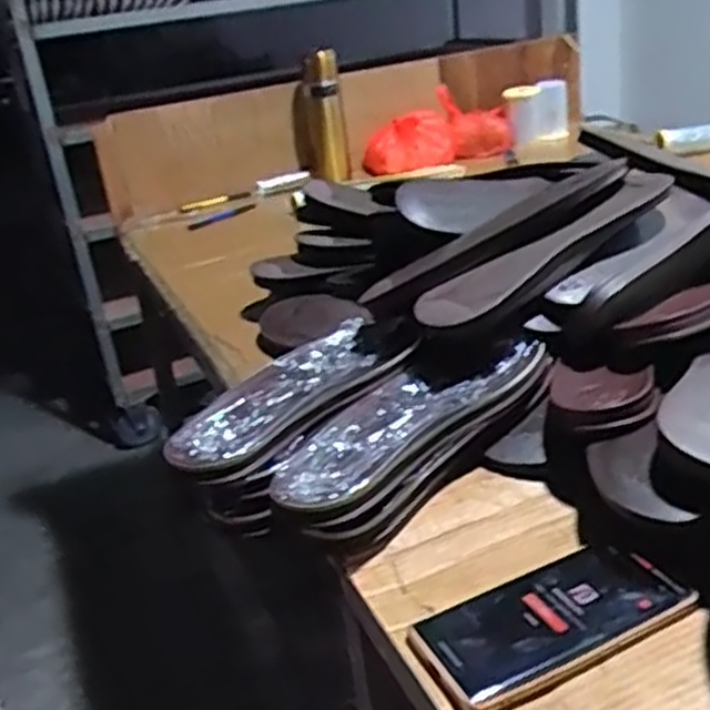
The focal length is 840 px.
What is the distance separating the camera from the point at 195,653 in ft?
5.652

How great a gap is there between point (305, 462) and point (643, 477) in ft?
0.765

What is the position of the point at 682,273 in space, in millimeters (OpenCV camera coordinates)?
(280, -70, 716)

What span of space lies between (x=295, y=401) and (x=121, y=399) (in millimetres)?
1774

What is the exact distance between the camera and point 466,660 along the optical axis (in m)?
0.489

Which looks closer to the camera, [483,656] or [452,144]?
[483,656]

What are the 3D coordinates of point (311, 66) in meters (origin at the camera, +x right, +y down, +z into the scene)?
(-0.077, -0.509, 1.477)

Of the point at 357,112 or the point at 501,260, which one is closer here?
the point at 501,260

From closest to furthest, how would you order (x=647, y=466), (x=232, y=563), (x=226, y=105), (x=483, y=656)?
1. (x=483, y=656)
2. (x=647, y=466)
3. (x=226, y=105)
4. (x=232, y=563)

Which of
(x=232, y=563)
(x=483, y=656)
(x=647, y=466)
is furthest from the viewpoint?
(x=232, y=563)

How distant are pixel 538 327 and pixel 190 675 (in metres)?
1.262

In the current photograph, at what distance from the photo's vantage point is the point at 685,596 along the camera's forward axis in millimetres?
510

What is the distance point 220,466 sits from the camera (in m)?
0.609

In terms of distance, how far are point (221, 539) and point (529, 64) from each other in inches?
47.24

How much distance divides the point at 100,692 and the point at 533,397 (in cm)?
131.7

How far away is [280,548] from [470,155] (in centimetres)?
96.2

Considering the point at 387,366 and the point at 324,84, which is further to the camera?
the point at 324,84

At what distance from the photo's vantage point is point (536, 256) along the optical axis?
69.6cm

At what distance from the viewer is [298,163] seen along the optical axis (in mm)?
1527

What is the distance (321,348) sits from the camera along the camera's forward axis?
30.05 inches

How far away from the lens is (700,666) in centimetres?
47.5

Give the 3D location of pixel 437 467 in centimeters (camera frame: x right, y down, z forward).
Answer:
(6.1, 8.4, 62.6)

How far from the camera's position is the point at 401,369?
0.713 metres
